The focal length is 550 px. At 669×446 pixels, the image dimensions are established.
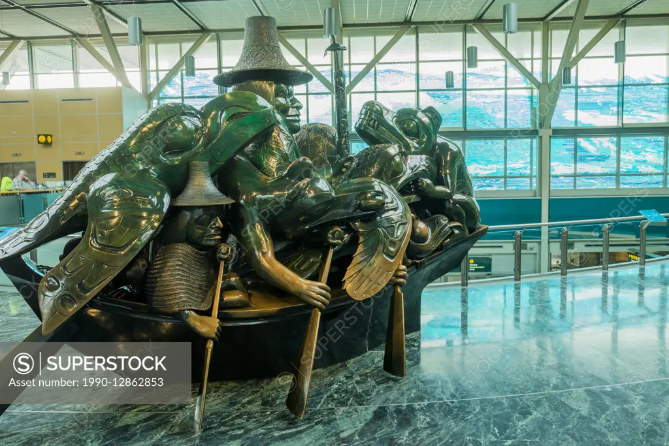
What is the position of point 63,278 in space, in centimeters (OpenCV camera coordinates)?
(-114, 23, 231)

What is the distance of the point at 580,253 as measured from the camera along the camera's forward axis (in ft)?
25.3

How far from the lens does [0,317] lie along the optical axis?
4.58 metres

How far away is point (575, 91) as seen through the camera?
56.9 ft

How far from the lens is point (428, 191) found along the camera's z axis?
3.66 m

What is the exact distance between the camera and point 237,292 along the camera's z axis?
277 centimetres

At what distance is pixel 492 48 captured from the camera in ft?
57.2

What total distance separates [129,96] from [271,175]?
14404 mm

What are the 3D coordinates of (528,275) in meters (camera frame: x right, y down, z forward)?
(2.23, 0.61, 6.32)

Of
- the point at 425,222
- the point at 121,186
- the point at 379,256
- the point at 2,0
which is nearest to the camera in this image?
the point at 121,186

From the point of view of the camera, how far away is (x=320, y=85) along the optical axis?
17.6 m

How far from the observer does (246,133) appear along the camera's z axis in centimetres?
272

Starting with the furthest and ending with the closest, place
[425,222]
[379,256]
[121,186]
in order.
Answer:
[425,222] > [379,256] > [121,186]

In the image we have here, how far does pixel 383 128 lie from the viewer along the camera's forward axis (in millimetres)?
3732

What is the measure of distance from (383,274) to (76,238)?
1594 millimetres

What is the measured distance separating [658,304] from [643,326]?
0.86 metres

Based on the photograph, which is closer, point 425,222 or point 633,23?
point 425,222

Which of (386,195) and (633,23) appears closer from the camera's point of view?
(386,195)

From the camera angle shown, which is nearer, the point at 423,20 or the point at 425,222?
the point at 425,222

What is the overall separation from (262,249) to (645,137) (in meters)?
18.2

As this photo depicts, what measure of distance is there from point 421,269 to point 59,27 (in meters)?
16.3

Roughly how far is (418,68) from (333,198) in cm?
1555

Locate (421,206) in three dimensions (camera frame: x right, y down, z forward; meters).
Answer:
(0.62, -0.12, 3.90)
